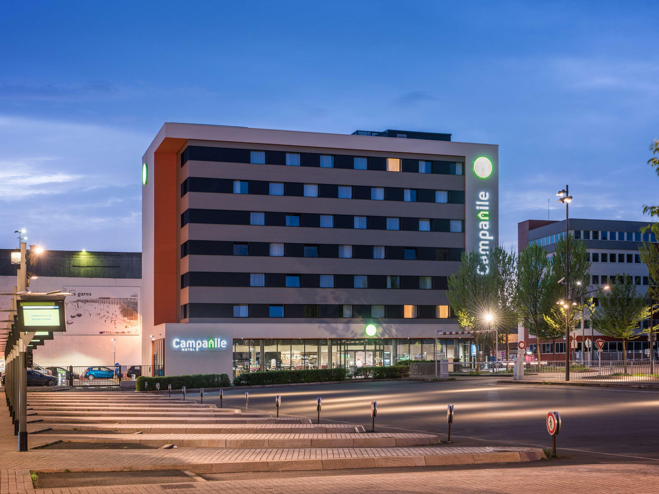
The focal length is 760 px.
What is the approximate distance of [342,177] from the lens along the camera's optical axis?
65179mm

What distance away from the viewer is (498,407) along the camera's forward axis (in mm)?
26637

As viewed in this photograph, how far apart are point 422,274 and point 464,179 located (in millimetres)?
9740

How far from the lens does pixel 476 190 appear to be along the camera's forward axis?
6873cm

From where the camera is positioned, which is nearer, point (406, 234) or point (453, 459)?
point (453, 459)

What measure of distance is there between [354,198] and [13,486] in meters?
56.1

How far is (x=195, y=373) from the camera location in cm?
5878

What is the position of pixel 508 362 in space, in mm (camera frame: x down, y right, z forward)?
(8969, 13935, 58781)

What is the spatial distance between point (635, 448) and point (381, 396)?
20.4 metres

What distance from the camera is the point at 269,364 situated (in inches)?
2453

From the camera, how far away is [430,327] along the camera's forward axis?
66.1 meters

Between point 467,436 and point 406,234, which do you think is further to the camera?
point 406,234

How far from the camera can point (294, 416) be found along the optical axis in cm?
2547

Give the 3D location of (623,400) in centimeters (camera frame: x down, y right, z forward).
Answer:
(595, 1137, 2918)

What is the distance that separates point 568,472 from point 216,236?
5130cm

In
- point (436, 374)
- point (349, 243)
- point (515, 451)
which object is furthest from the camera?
point (349, 243)

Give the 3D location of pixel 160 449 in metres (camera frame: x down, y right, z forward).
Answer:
(3.94, -3.28, 14.79)

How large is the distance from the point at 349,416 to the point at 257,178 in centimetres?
4013

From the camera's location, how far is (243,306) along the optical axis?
6180 cm

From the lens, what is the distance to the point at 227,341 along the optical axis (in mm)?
59784

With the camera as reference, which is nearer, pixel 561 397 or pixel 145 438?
pixel 145 438

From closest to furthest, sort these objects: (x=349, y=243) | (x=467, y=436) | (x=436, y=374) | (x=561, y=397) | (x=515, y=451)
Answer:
1. (x=515, y=451)
2. (x=467, y=436)
3. (x=561, y=397)
4. (x=436, y=374)
5. (x=349, y=243)

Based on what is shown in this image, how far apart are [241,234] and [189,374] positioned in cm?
1320
